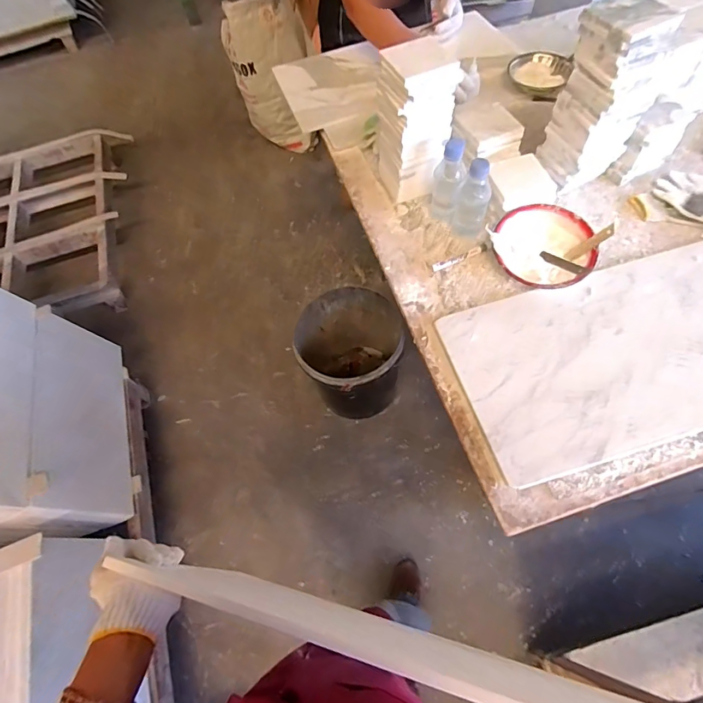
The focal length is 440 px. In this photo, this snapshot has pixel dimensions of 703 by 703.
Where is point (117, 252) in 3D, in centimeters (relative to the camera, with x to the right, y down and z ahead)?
(-104.4, -44.1, 194.5)

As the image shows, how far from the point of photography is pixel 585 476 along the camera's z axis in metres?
0.628

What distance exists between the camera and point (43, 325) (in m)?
1.292

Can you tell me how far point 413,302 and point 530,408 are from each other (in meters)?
0.275

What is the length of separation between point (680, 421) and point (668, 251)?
1.112 feet

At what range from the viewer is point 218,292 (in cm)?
194.7

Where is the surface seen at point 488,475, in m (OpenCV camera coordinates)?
(0.203, 0.183, 0.645)

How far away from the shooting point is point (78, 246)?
198.5 centimetres

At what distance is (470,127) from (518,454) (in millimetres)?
664

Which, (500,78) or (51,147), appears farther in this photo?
(51,147)

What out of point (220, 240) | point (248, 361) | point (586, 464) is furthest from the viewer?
point (220, 240)

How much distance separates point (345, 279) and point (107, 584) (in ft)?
5.157

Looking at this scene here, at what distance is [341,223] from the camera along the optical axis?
6.651ft

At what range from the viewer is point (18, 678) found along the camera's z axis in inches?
36.00

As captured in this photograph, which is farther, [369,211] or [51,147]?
[51,147]

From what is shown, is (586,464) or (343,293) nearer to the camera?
(586,464)

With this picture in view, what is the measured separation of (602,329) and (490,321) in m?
0.183

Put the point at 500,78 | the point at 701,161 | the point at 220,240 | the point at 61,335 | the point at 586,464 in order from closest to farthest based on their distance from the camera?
the point at 586,464, the point at 701,161, the point at 500,78, the point at 61,335, the point at 220,240

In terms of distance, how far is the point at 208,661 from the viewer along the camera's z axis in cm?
129.6

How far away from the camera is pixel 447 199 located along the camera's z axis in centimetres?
85.5

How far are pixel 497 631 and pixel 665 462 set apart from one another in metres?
0.878

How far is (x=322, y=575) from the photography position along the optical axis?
4.408 ft

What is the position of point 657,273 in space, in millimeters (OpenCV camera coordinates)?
(545, -139, 777)
